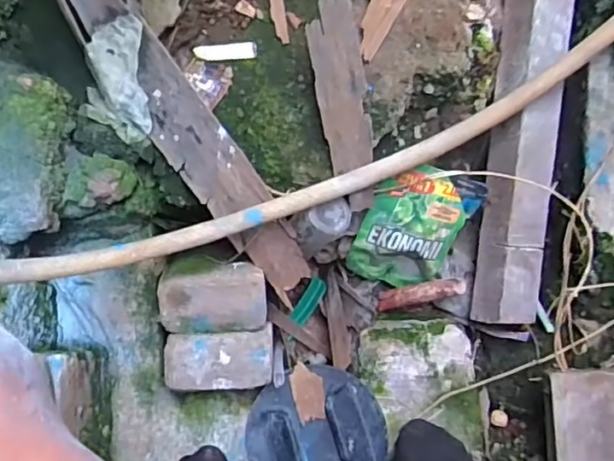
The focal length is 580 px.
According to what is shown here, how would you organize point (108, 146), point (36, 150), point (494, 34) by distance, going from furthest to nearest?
point (494, 34)
point (108, 146)
point (36, 150)

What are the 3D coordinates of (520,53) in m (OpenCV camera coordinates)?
(0.206, -0.172, 0.587)

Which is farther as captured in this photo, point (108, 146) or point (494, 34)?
point (494, 34)

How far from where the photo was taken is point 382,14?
0.545m

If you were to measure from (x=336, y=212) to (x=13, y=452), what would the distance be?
0.370 m

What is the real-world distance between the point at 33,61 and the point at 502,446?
58.6 cm

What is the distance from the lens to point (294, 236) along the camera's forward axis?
0.591 m

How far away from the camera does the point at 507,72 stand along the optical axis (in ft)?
1.962

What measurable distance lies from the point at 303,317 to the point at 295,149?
0.728 ft

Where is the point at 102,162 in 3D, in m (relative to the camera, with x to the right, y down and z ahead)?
(-0.195, -0.064, 0.534)

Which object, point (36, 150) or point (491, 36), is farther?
point (491, 36)

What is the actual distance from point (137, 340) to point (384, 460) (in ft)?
0.916

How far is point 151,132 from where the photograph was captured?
550mm

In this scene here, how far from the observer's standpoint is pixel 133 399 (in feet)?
1.903

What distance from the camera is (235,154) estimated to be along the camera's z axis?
55.9 cm

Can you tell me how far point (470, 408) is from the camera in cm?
58.2

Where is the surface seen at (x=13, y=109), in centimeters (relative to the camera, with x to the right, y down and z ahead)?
(-25.6, -10.4, 48.7)

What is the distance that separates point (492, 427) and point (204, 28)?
49.0 cm

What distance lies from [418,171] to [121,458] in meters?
0.421

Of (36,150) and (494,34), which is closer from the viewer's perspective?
(36,150)

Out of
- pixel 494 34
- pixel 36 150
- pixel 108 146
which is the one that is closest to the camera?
pixel 36 150

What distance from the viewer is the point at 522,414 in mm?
587

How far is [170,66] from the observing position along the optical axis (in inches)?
21.25
